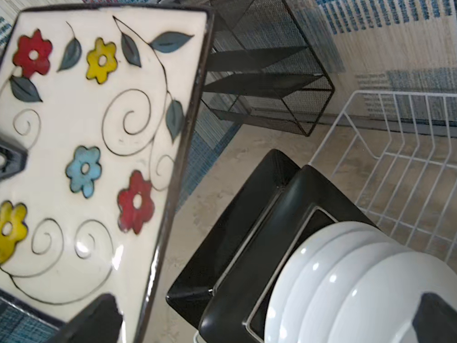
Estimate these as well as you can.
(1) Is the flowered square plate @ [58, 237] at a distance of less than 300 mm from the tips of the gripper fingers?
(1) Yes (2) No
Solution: 1
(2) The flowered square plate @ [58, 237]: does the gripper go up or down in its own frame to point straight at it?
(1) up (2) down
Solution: 2
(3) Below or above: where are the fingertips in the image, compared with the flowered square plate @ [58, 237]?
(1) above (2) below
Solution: 2
